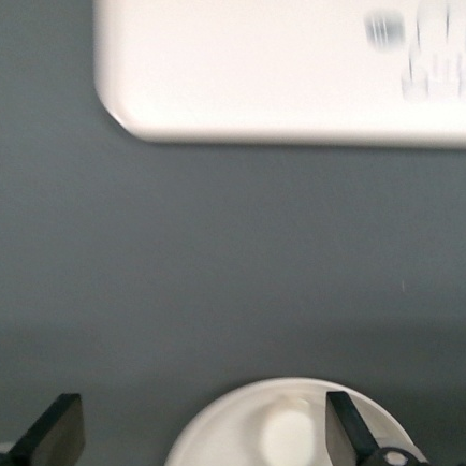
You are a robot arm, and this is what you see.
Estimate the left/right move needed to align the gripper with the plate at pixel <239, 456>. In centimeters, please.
Right: 1.6 centimeters
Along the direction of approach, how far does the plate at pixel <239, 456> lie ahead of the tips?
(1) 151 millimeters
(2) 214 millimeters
1
